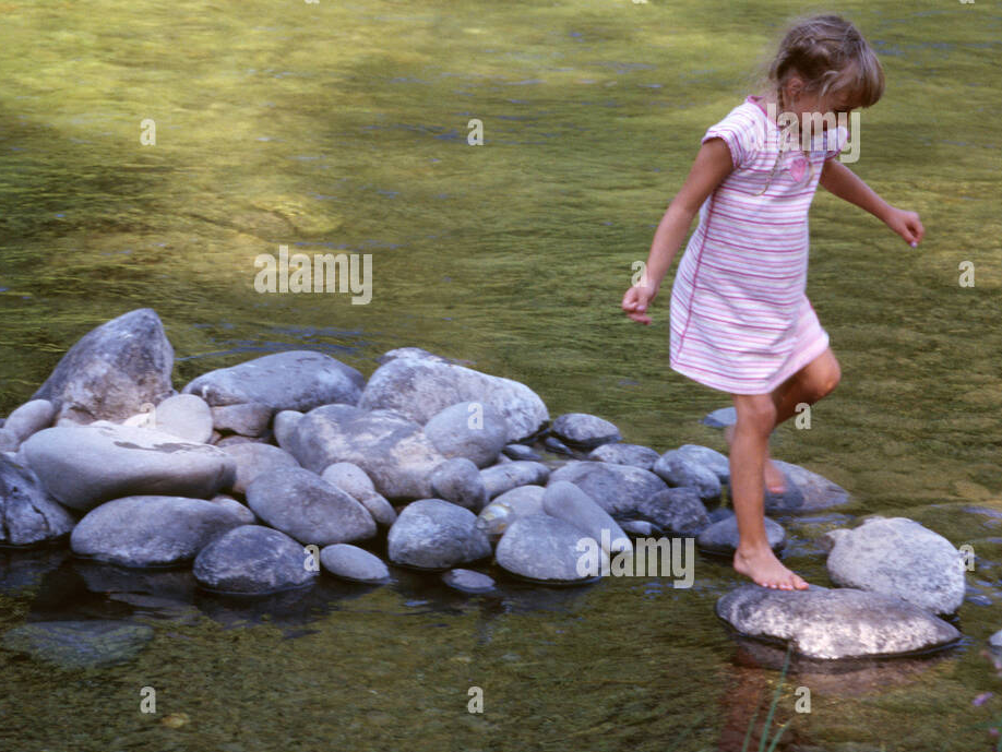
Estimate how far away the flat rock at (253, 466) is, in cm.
411.7
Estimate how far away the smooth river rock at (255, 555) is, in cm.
369.1
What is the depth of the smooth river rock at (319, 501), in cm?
385.9
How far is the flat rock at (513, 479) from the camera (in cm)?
408.8
